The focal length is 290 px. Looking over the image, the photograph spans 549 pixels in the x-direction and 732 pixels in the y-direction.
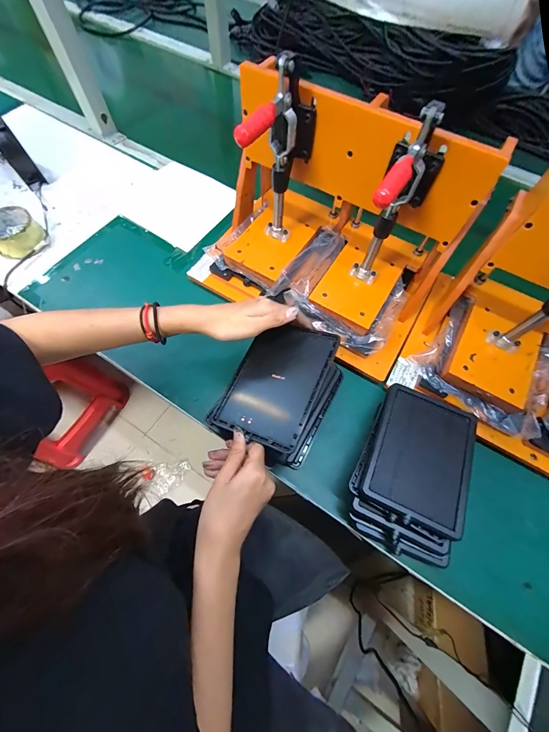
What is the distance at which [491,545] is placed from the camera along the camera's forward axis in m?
0.41

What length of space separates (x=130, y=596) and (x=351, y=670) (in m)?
0.92

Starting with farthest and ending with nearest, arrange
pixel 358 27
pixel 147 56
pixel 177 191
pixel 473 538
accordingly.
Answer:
pixel 147 56
pixel 358 27
pixel 177 191
pixel 473 538

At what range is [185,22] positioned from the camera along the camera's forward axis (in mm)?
1024

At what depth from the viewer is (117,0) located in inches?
41.60

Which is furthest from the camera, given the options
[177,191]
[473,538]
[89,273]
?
[177,191]

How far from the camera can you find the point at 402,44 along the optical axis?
0.75 metres

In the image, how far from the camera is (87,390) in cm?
106.2

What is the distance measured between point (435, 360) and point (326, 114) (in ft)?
1.15

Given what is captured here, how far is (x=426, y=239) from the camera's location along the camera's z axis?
469mm

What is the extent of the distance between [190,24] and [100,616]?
159.9 centimetres

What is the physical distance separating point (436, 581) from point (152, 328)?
474 millimetres

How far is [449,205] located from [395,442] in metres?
0.30

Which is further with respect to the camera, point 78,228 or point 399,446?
point 78,228

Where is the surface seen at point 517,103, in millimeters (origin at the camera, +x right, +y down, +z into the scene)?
(579, -626, 700)

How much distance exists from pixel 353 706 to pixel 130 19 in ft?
7.25

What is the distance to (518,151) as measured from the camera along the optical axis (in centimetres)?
69.9

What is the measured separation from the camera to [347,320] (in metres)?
0.44

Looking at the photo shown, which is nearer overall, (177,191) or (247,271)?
(247,271)

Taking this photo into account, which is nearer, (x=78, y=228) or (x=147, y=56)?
(x=78, y=228)

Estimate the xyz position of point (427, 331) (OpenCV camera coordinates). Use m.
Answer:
(0.249, -0.055, 0.477)

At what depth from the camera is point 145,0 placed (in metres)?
1.01

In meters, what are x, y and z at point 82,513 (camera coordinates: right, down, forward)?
(-0.131, 0.101, 0.201)
